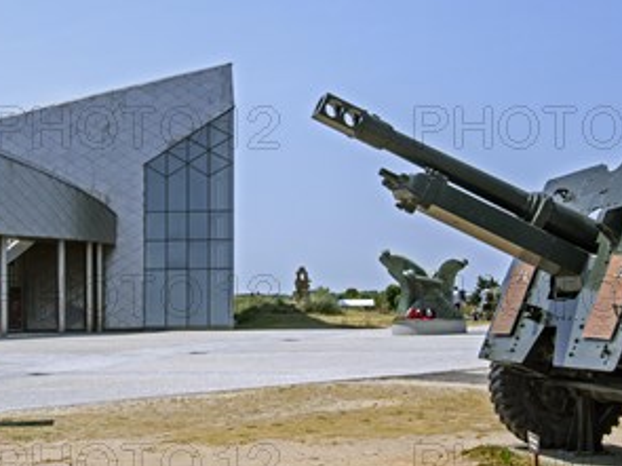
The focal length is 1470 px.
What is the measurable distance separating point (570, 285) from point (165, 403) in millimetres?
7897

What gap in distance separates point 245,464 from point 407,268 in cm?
4211

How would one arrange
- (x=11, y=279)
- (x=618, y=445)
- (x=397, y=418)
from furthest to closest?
(x=11, y=279), (x=397, y=418), (x=618, y=445)

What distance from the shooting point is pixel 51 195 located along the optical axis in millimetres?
60123

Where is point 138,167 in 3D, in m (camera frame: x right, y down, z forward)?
(-8.28, -3.13, 70.26)

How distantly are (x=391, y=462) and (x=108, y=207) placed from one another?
57.1 metres

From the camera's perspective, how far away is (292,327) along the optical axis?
6322 cm

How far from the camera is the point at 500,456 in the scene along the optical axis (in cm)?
1301

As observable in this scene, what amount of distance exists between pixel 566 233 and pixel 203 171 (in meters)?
58.4

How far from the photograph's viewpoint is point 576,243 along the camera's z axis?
498 inches

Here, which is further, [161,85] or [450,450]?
[161,85]

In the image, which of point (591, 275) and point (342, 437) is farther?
point (342, 437)

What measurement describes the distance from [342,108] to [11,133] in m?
61.0

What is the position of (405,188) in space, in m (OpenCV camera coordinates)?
(0.75, -0.35, 11.72)

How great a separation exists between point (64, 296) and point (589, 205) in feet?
174

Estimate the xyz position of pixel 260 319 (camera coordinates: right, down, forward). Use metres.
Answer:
(-2.48, 4.22, 72.13)

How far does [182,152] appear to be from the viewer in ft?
231

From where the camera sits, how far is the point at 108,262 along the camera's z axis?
6999 centimetres

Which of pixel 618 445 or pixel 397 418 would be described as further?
pixel 397 418

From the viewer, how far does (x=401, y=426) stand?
16.2m

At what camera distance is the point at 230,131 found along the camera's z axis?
232 ft

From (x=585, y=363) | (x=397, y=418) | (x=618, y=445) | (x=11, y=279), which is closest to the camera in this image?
(x=585, y=363)

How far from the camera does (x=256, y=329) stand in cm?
6207
